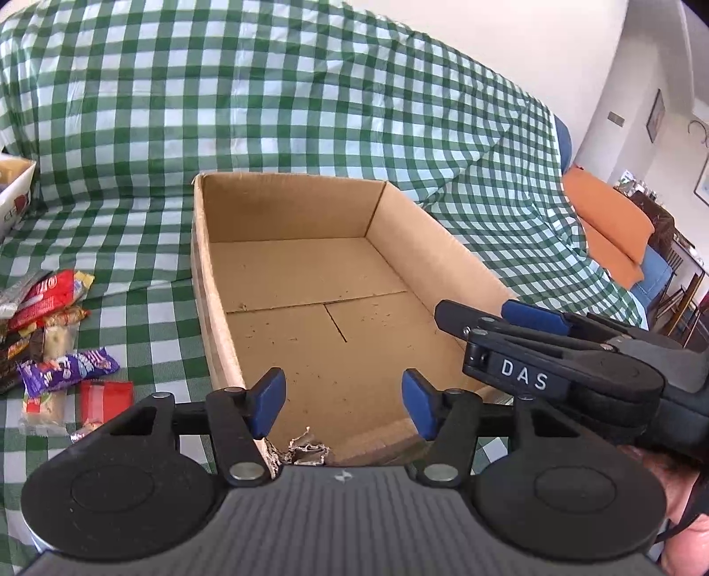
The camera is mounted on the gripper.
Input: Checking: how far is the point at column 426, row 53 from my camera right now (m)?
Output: About 0.632 metres
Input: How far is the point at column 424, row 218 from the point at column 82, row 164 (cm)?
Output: About 54.5 centimetres
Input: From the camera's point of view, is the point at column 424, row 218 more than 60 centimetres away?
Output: No
